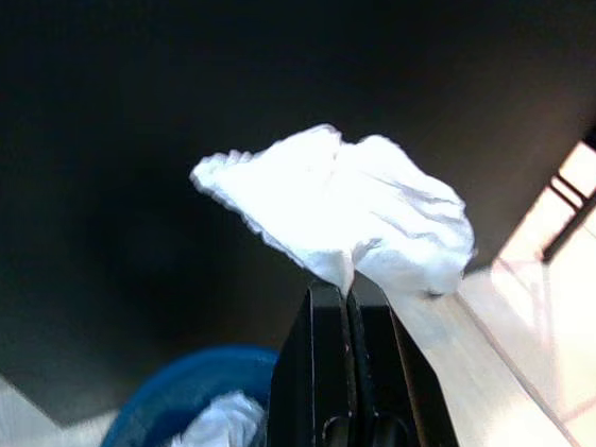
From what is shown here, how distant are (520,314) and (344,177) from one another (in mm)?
956

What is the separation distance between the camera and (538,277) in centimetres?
100.2

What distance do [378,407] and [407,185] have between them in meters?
0.08

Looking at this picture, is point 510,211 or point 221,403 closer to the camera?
point 221,403

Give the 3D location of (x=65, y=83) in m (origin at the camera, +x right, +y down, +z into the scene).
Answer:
(-0.177, -0.107, 0.331)

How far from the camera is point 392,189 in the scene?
0.13m

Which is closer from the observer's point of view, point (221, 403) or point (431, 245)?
point (431, 245)

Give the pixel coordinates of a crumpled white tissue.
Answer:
(353, 215)

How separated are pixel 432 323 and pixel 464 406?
174mm

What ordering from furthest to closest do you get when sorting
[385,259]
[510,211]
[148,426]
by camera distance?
1. [510,211]
2. [148,426]
3. [385,259]

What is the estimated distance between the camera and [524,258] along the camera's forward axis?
1039 millimetres

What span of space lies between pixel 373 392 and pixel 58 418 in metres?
0.80

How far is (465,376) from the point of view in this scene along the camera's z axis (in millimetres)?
838

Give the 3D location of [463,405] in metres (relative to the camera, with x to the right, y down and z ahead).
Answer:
(0.311, 0.340, 0.800)

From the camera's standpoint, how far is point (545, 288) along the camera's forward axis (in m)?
0.98

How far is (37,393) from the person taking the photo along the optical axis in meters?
0.62

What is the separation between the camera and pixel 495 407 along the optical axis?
0.80 meters

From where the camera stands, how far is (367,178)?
130 mm
